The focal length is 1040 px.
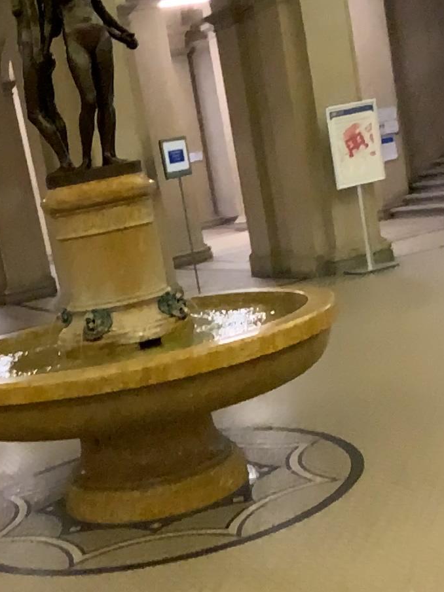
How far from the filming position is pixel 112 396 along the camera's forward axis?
3914mm

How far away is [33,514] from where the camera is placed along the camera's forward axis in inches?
185

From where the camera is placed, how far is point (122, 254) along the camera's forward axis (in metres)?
4.61

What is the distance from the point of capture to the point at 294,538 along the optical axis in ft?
13.2

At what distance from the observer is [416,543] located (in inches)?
148

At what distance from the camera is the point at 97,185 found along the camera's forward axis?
458cm

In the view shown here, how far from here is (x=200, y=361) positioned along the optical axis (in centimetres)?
406
